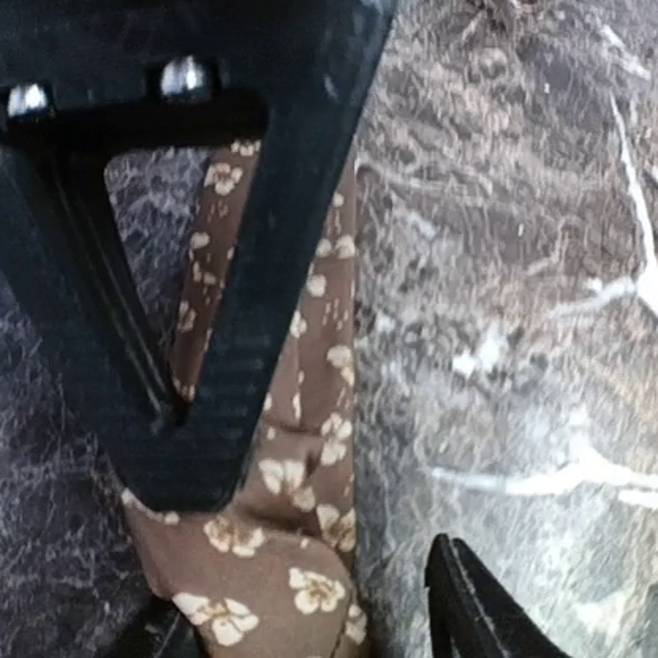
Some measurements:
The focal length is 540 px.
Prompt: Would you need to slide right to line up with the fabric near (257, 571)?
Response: Nope

